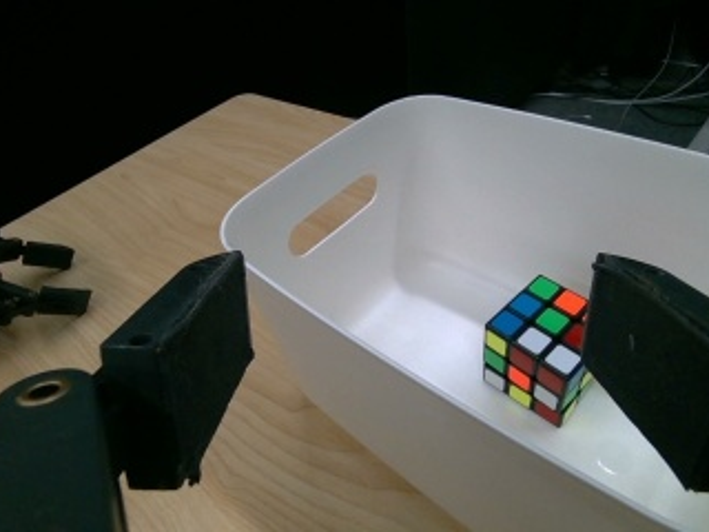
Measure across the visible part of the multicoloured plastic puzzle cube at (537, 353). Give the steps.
True size ≈ 7.4 cm
Endpoints: (512, 396), (573, 294)
Size in the image = √((573 - 512)² + (396 - 294)²) = 119 px
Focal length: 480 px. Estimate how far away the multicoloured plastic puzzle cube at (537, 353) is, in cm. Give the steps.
Depth = focal length × true size / size in the image = 480 × 7.4 / 119 = 29.8 cm
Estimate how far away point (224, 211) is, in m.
0.523
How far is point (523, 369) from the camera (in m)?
0.282
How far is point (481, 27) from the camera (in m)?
1.546
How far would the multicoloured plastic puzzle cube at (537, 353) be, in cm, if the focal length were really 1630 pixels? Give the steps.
Depth = focal length × true size / size in the image = 1630 × 7.4 / 119 = 101.4 cm
